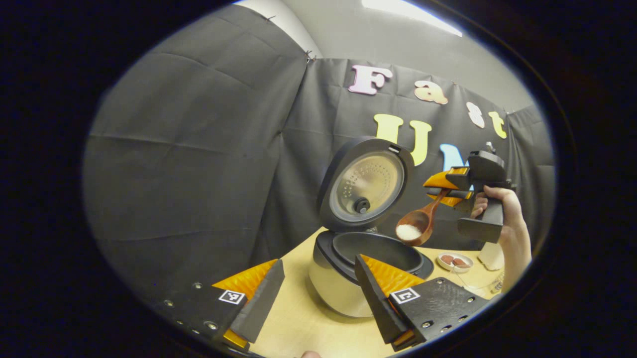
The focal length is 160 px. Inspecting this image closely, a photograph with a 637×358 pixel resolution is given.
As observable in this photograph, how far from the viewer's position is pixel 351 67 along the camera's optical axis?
3.034ft

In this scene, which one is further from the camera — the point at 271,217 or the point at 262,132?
the point at 271,217

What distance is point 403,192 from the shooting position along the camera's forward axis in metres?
0.41

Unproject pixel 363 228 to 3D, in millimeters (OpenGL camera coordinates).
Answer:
(134, -156, -436)

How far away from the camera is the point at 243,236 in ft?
2.22

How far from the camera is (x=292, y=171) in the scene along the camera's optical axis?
0.89 metres

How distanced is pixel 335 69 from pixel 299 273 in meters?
1.41

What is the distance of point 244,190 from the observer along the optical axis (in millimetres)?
693

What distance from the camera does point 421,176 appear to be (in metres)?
0.76

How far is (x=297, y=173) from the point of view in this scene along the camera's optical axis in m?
0.90

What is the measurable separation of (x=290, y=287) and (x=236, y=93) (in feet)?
2.90

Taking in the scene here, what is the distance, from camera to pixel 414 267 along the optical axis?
0.23 metres

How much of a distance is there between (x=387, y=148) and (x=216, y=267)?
0.85 meters

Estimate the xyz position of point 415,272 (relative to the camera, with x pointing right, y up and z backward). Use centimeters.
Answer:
(17.5, -18.6, -20.1)

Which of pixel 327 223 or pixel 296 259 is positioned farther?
pixel 296 259

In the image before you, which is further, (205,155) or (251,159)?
(251,159)

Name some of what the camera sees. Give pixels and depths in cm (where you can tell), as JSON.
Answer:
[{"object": "dark inner pot", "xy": [377, 247], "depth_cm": 38.2}, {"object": "rice cooker", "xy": [348, 293], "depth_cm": 19.0}, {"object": "wooden spoon", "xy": [422, 222]}]

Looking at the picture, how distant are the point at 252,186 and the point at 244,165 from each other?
0.413 ft
